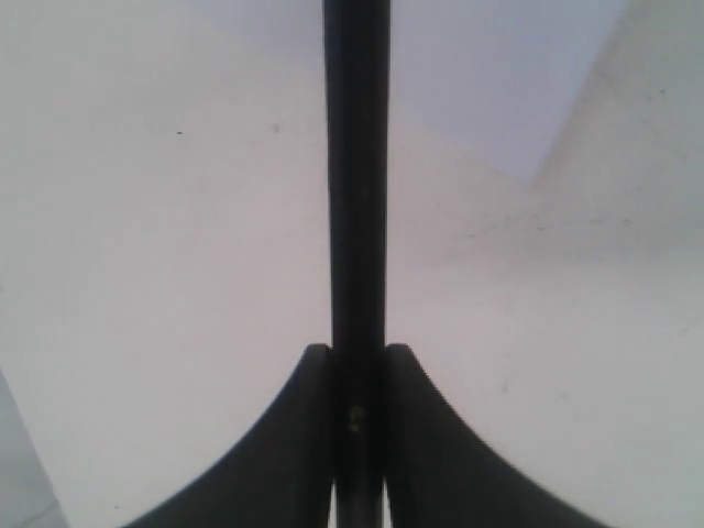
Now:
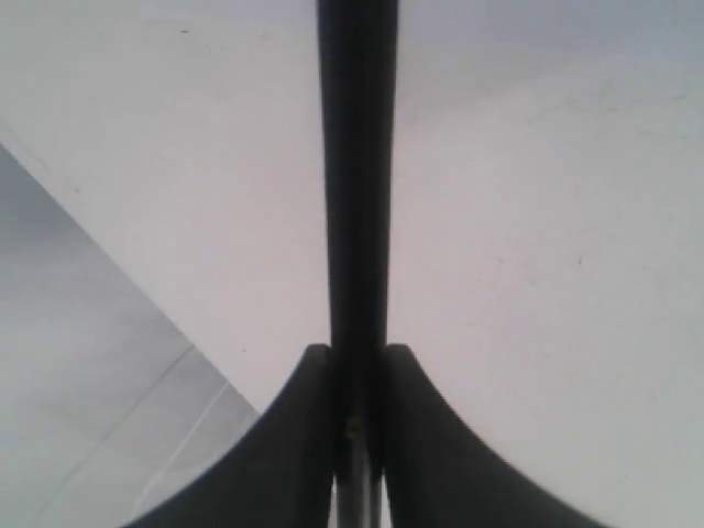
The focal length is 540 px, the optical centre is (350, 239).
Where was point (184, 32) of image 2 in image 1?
[168, 127]
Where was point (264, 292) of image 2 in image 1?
[168, 418]
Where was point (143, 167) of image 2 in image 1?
[79, 260]
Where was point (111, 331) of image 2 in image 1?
out of view
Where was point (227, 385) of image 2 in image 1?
out of view
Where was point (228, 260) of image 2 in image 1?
[138, 375]
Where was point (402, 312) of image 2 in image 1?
hidden
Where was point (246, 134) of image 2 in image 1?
[200, 229]
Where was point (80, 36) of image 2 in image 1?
[64, 123]
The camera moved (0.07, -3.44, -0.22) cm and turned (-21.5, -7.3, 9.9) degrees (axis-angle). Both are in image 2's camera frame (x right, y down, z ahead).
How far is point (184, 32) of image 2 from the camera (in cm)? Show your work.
Same point in image 1: (168, 127)
Lens distortion: small
With the camera's turn undone = (168, 127) rotated by (21.5, 7.3, -9.9) degrees = (184, -70)
Shift in y = -70 - 32 = -102 px
Pixels from centre = -70 - 239 = -309 px
Depth = (focal length * move down - pixels from centre * move ahead) / shift = (540 * (-3.44) - (-309) * (-0.22)) / (-102) = (-1857.6 - 67.98) / (-102) = -1925.58 / (-102) = 18.9 cm
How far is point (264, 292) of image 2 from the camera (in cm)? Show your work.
Same point in image 1: (168, 418)
Lens distortion: small
With the camera's turn undone = (168, 418) rotated by (21.5, 7.3, -9.9) degrees = (264, 228)
Shift in y = 228 - 292 = -64 px
Pixels from centre = 228 - 239 = -11 px
Depth = (focal length * move down - pixels from centre * move ahead) / shift = (540 * (-3.44) - (-11) * (-0.22)) / (-64) = (-1857.6 - 2.42) / (-64) = -1860.02 / (-64) = 29.1 cm
